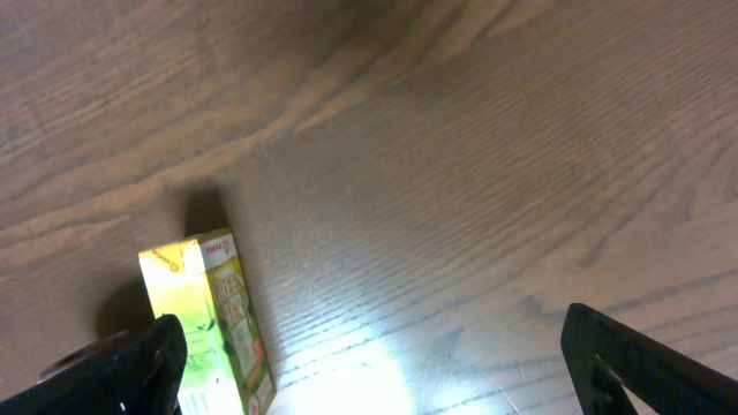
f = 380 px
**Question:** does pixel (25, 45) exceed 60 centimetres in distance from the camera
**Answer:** no

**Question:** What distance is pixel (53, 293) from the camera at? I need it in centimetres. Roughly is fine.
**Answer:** 28 centimetres

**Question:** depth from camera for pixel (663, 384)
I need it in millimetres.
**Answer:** 64 millimetres

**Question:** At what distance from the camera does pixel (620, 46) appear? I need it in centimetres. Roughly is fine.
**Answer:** 26 centimetres

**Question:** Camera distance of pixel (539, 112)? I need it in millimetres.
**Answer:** 264 millimetres

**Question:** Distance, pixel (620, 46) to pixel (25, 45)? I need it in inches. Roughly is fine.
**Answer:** 17 inches

